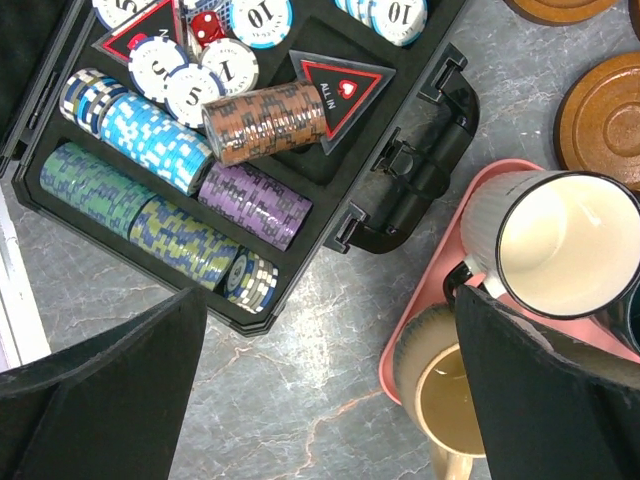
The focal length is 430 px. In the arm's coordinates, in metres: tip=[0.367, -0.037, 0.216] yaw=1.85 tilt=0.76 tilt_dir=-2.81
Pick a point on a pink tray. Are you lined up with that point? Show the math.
Pink tray: at (449, 252)
Where the gripper would land if lowered vertically: (340, 239)
Error right in the image ≈ 0.086 m
Error up in the image ≈ -0.015 m
Image right, in the arm's axes = (cos(yaw), sin(yaw)) = (cos(1.85), sin(1.85)) = (-0.276, 0.961)
Image up, in the arm's axes = (-sin(yaw), cos(yaw)) = (-0.961, -0.276)
Move = error right × image right + error up × image up = 0.086 × (-0.276, 0.961) + (-0.015) × (-0.961, -0.276) = (-0.009, 0.087) m
New position = tip + move = (0.367, -0.037) + (-0.009, 0.087) = (0.358, 0.050) m
Length of the move = √((-0.009)² + 0.087²) = 0.087 m
Lined up (within 0.02 m)? 0.087 ≥ 0.02, so no
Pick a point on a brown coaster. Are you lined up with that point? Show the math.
Brown coaster: at (634, 109)
Where the gripper would land if lowered vertically: (340, 239)
Error right in the image ≈ 0.222 m
Error up in the image ≈ 0.095 m
Image right, in the arm's axes = (cos(yaw), sin(yaw)) = (cos(1.85), sin(1.85)) = (-0.276, 0.961)
Image up, in the arm's axes = (-sin(yaw), cos(yaw)) = (-0.961, -0.276)
Move = error right × image right + error up × image up = 0.222 × (-0.276, 0.961) + 0.095 × (-0.961, -0.276) = (-0.153, 0.187) m
New position = tip + move = (0.367, -0.037) + (-0.153, 0.187) = (0.214, 0.150) m
Length of the move = √((-0.153)² + 0.187²) = 0.242 m
Lined up (within 0.02 m)? 0.242 ≥ 0.02, so no
